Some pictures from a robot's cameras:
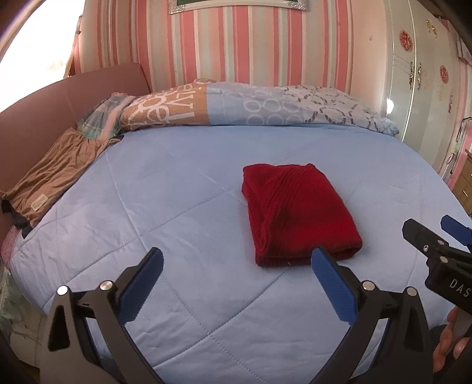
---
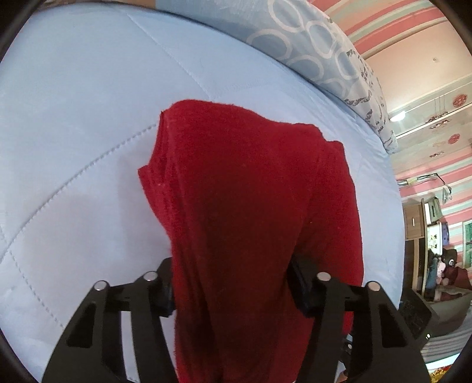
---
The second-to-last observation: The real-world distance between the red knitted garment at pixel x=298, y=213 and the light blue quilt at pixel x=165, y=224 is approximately 28 cm.
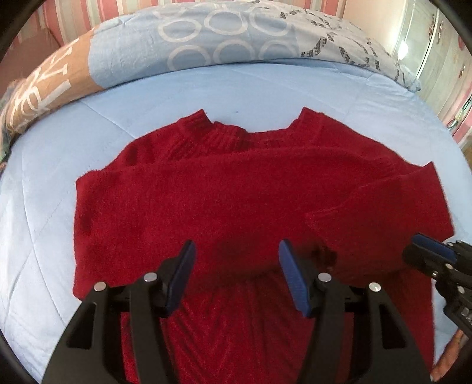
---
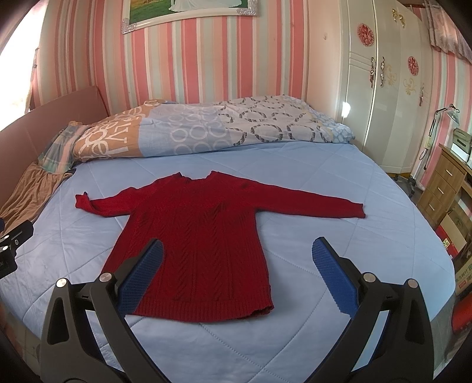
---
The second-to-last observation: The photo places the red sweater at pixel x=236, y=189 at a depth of 17 cm.
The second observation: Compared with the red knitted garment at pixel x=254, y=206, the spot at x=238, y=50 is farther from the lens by 14 cm.
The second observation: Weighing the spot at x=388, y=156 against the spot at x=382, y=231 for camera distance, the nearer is the spot at x=382, y=231.
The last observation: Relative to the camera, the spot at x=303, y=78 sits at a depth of 155 cm.
